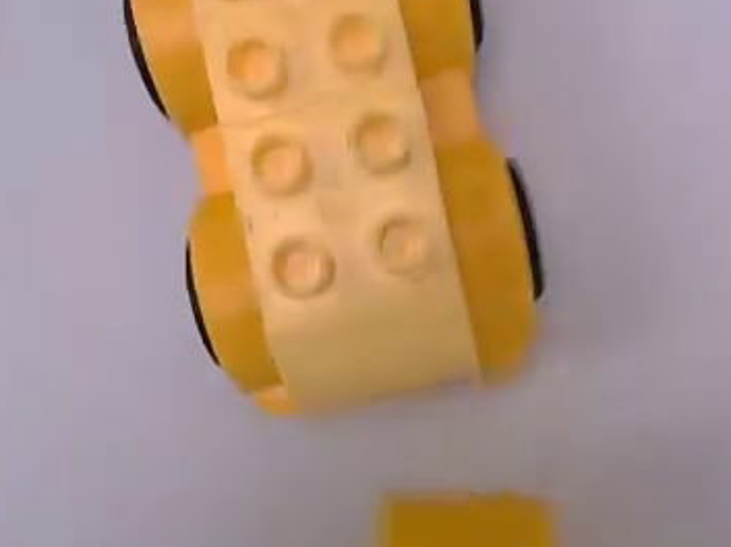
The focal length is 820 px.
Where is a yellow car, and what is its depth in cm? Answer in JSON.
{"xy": [305, 11], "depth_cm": 12.5}
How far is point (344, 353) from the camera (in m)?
0.13
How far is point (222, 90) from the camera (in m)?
0.13
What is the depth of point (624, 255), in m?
0.16
